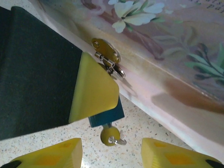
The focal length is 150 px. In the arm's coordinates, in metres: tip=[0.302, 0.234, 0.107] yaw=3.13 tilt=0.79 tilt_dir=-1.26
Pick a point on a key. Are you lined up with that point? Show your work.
Key: pixel (110, 134)
Going straight down, the gripper lands at: (116, 143)
Gap right in the picture ≈ -0.004 m
Gap up in the picture ≈ 0.006 m
Picture right, in the arm's axes = (cos(yaw), sin(yaw)) = (cos(3.13), sin(3.13)) = (-1.000, 0.012)
Picture up, in the arm's axes = (-sin(yaw), cos(yaw)) = (-0.012, -1.000)
Move = gap right × picture right + gap up × picture up = -0.004 × (-1.000, 0.012) + 0.006 × (-0.012, -1.000) = (0.004, -0.006) m
New position = tip + move = (0.302, 0.234) + (0.004, -0.006) = (0.306, 0.228) m
Length of the move = √(0.004² + (-0.006)²) = 0.007 m
Lined up (within 0.02 m)? 0.007 < 0.02, so yes
